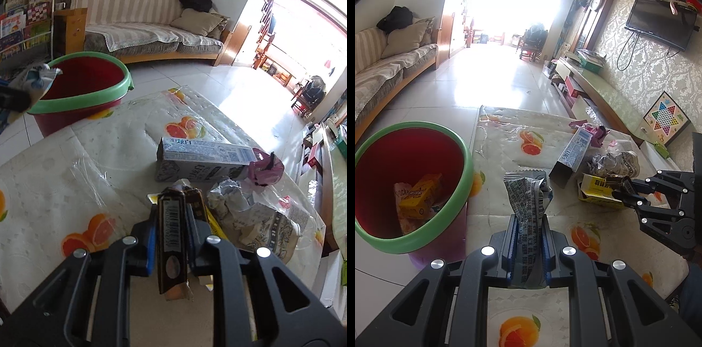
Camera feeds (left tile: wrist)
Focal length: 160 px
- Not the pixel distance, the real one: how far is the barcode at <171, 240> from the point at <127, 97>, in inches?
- I'd say 41.9 in.
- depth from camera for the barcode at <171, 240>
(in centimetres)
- About 9.4 cm.
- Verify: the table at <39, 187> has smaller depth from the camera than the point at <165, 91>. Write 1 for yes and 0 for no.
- 1
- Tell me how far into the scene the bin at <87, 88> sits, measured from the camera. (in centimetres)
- 37.3 cm, roughly.
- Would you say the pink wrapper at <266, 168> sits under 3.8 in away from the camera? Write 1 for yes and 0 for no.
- 0
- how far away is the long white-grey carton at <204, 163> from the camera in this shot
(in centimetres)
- About 19.0 cm from the camera.
